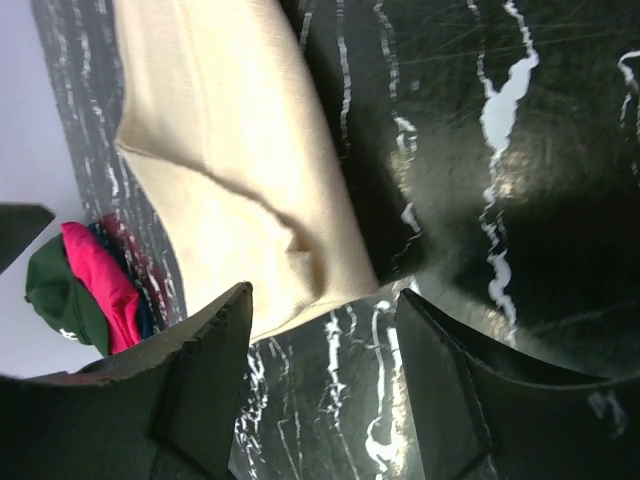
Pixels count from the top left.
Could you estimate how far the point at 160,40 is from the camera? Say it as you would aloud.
twenty-eight centimetres
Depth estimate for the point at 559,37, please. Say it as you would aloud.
ten centimetres
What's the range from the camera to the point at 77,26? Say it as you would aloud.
forty-three centimetres
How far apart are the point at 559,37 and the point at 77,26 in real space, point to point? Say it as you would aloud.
fifty-one centimetres
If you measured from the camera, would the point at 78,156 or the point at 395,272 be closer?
the point at 395,272
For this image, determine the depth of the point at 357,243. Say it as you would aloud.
sixteen centimetres
